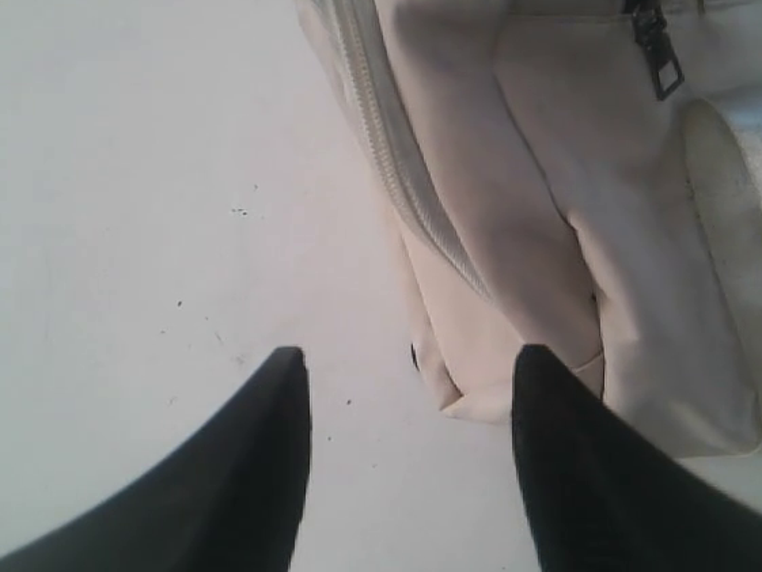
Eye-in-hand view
The bag at (708, 283) lies ahead of the gripper tips, along the gripper axis, by 8.9 cm.
The off-center distance of the bag at (708, 283) from the gripper centerline is 9.5 cm right.
